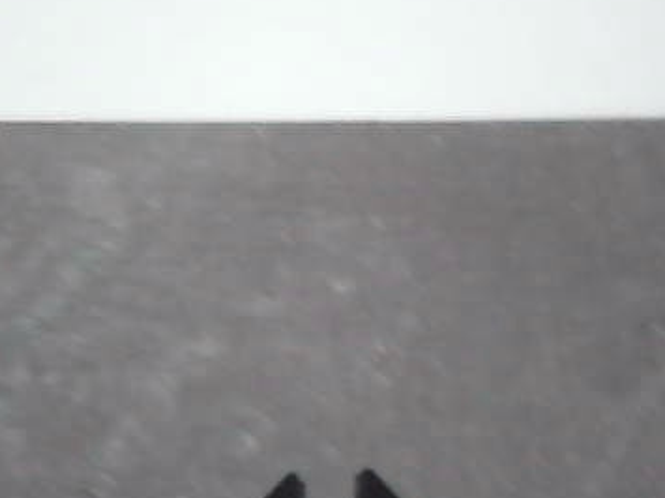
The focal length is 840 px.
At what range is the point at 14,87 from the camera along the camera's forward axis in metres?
0.71

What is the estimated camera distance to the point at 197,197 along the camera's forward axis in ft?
1.90

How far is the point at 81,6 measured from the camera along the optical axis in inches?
26.50

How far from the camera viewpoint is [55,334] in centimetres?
43.2

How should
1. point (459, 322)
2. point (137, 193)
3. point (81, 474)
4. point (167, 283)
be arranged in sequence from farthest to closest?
point (137, 193), point (167, 283), point (459, 322), point (81, 474)

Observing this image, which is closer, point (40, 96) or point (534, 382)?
point (534, 382)

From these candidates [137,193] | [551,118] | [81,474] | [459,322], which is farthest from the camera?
[551,118]

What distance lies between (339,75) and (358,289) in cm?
27.2

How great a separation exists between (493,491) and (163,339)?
0.611 feet

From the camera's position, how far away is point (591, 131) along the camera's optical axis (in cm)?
67.1

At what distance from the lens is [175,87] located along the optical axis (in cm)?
69.9

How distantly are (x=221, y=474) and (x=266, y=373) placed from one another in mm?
70

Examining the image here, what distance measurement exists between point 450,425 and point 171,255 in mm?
220

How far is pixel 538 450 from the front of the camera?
1.127 ft

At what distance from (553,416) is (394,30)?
38.8cm

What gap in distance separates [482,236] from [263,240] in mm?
134

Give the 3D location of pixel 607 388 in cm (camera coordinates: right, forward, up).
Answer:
(12.4, 38.0, -6.3)

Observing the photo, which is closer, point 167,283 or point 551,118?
point 167,283

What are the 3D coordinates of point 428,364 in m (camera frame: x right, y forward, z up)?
(0.046, 0.401, -0.055)

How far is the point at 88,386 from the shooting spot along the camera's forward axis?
39.1 centimetres

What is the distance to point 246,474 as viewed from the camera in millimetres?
336

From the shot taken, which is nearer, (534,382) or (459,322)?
(534,382)

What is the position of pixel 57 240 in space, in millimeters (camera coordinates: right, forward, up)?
(-172, 527, 5)
